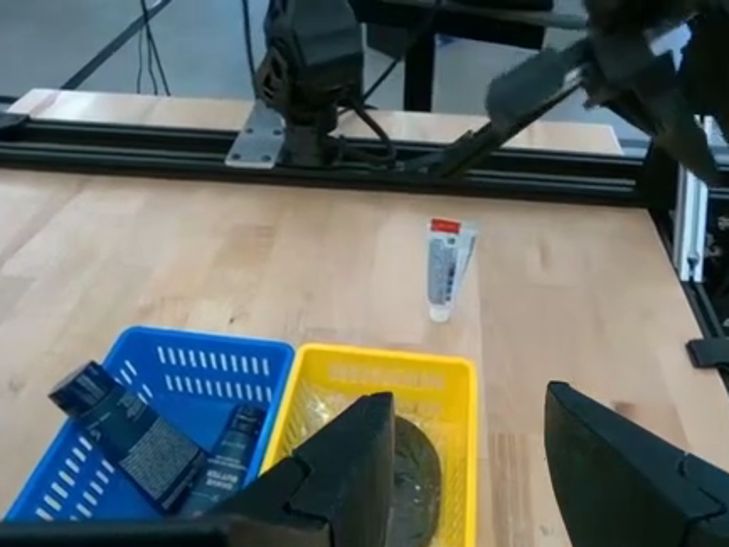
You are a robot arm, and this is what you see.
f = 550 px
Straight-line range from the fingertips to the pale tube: 289 mm.
